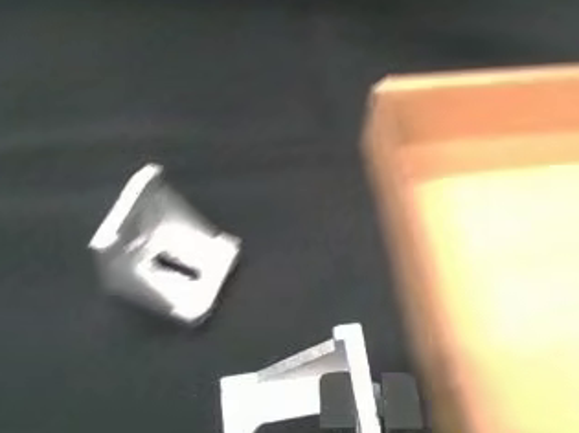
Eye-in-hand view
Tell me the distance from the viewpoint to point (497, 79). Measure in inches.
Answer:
approximately 12.3 inches
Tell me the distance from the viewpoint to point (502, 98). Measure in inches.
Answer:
approximately 12.7 inches
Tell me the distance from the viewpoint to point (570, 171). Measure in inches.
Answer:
approximately 13.2 inches
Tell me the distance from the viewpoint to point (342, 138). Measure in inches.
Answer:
approximately 13.3 inches
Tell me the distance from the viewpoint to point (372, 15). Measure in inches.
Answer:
approximately 15.1 inches
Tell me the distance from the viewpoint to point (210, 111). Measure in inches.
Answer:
approximately 13.5 inches
